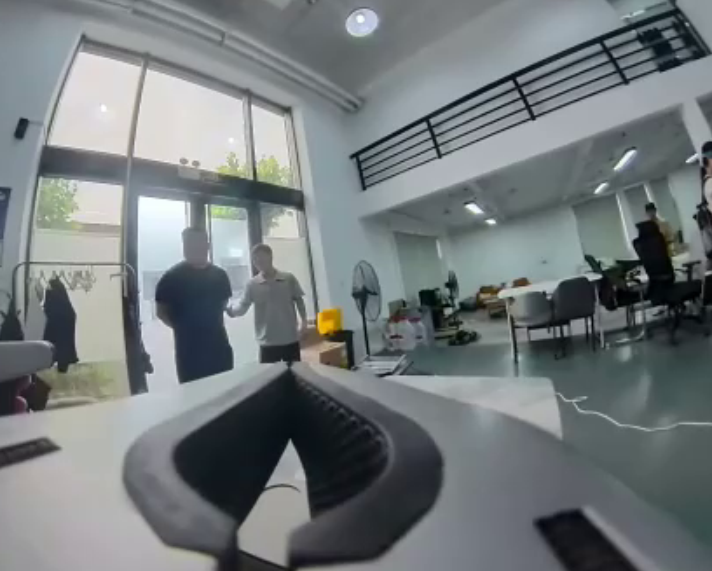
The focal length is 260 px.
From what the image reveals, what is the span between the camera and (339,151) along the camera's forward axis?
4494 mm

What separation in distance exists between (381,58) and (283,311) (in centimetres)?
492.5

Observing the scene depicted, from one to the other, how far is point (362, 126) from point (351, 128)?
0.263 meters

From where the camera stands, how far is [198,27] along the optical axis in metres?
1.999

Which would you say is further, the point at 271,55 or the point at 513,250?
the point at 513,250

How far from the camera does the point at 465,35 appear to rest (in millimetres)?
3120

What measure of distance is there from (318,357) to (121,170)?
2906 millimetres

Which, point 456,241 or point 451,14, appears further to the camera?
point 456,241

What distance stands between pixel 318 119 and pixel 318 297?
319.8 cm

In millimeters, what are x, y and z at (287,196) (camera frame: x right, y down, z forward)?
(-1018, -1338, 3731)

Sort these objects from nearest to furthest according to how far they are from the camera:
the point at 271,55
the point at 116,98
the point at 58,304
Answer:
the point at 58,304 < the point at 116,98 < the point at 271,55

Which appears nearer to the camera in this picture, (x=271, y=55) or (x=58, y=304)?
(x=58, y=304)

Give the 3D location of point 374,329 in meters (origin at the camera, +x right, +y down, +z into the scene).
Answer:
(0.290, 0.678, 4.210)

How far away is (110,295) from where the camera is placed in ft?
5.986

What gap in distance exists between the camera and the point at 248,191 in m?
3.165

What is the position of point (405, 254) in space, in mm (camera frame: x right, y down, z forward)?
(1083, -661, 5773)

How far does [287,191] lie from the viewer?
3.736 m

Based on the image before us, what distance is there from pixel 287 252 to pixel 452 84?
12.226 feet

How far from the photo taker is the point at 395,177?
4178mm

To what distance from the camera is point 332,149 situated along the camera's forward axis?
435.0 cm

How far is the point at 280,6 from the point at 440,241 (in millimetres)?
5897

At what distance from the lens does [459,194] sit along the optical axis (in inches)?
182.99

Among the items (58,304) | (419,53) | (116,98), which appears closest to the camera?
(58,304)
